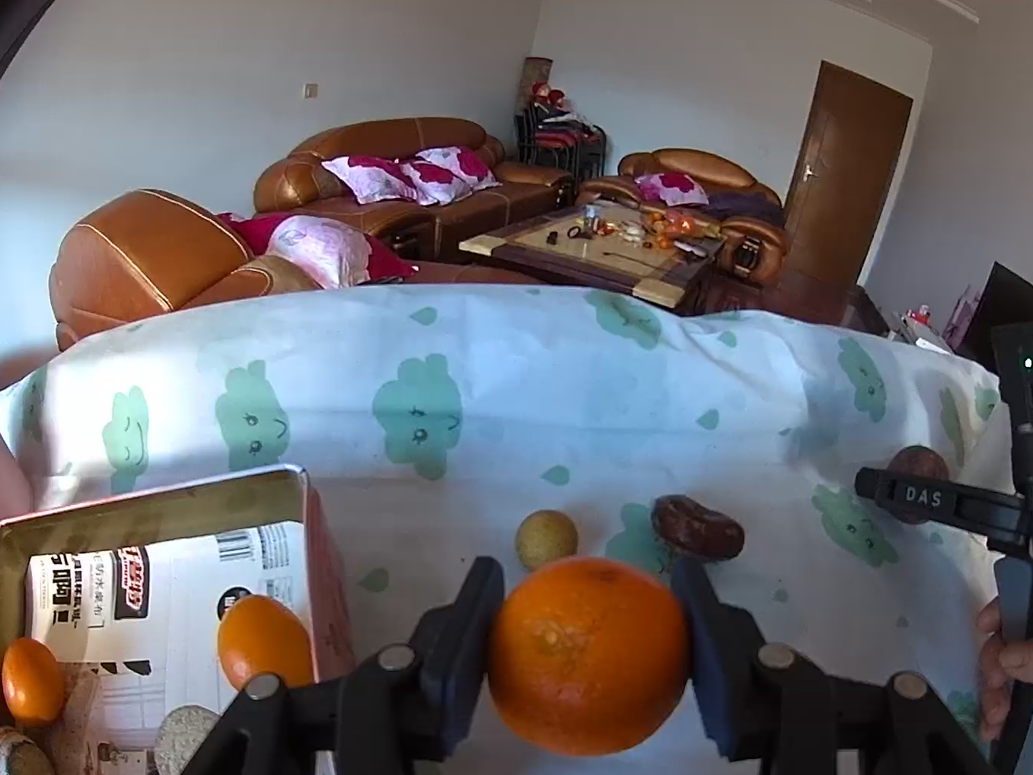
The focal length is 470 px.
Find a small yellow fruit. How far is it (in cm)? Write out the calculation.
Pixel: (546, 537)
Edge pixels: (515, 548), (574, 525)
Apparent size = sqrt((574 - 515)^2 + (548 - 525)^2) = 63 px
True size: about 2.6 cm
Distance = focal length * true size / apparent size = 470 * 2.6 / 63 = 19.4 cm
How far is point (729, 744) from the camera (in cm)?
6.5
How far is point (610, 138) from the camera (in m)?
3.544
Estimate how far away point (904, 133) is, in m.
2.691
